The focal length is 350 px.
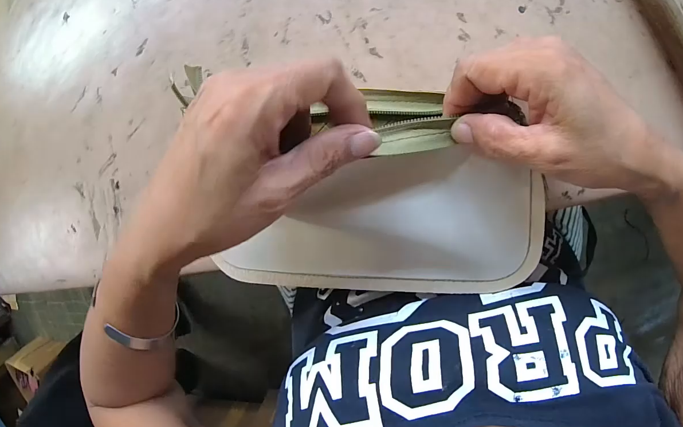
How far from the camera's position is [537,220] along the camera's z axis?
0.181 meters

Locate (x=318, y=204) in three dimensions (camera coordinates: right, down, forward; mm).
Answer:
(-13, -5, 195)

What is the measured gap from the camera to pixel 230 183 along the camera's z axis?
121mm

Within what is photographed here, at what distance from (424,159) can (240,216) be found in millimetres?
97

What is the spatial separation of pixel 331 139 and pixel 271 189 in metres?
0.031

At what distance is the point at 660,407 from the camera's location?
0.119 m

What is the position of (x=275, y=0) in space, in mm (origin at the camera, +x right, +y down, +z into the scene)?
(-49, -137, 198)

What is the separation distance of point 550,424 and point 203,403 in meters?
1.467

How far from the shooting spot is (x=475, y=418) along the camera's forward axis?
149 millimetres

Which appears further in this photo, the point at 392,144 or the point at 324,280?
the point at 324,280

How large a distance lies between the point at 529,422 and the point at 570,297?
0.087 meters

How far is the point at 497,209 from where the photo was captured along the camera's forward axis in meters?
0.185

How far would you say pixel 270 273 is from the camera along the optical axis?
0.241 m

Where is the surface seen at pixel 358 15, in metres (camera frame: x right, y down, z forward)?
(0.006, -0.122, 0.193)

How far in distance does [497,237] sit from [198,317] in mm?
1132

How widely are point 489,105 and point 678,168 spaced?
10.5 cm

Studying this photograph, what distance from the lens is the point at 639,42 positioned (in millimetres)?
156

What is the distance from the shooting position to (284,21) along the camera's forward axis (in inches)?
7.90

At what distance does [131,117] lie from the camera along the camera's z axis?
0.236 metres
